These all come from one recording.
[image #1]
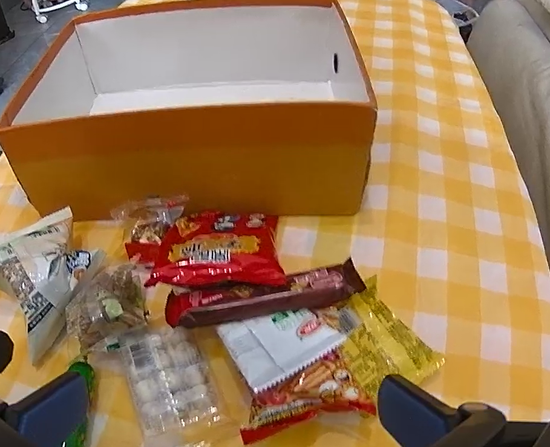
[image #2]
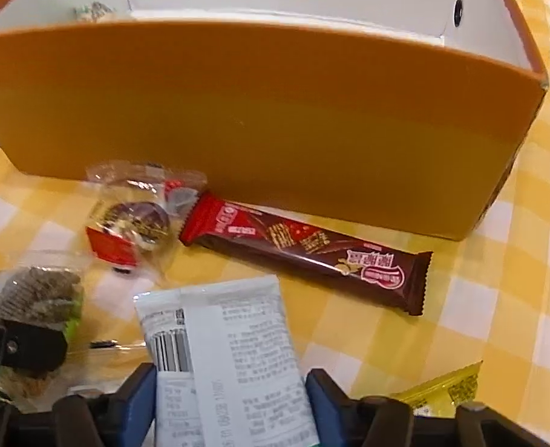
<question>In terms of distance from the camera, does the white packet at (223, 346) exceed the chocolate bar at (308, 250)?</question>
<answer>No</answer>
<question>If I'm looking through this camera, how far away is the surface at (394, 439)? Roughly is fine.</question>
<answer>By my estimate, the surface at (394, 439) is 0.07 m from the camera.</answer>
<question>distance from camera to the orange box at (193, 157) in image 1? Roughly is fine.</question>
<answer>The camera depth at the orange box at (193, 157) in image 1 is 0.34 m.</answer>
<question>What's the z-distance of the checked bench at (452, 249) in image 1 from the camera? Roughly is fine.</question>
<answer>From where the picture was taken, the checked bench at (452, 249) in image 1 is about 0.36 m away.</answer>
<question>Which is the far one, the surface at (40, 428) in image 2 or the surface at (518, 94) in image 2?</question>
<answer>When the surface at (40, 428) in image 2 and the surface at (518, 94) in image 2 are compared by camera distance, the farther is the surface at (518, 94) in image 2.</answer>
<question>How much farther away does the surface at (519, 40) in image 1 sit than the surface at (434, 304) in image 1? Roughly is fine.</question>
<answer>Behind the surface at (434, 304) in image 1, at a greater camera distance, sits the surface at (519, 40) in image 1, by 0.39 m.</answer>
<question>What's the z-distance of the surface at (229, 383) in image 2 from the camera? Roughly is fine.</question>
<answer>In camera coordinates, the surface at (229, 383) in image 2 has a depth of 0.13 m.</answer>
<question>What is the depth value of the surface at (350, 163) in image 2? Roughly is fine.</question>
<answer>The depth of the surface at (350, 163) in image 2 is 0.21 m.</answer>
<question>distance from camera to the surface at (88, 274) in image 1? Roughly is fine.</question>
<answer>By my estimate, the surface at (88, 274) in image 1 is 0.31 m from the camera.</answer>
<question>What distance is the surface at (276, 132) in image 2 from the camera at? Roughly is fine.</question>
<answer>The distance between the lens and the surface at (276, 132) in image 2 is 0.20 m.</answer>
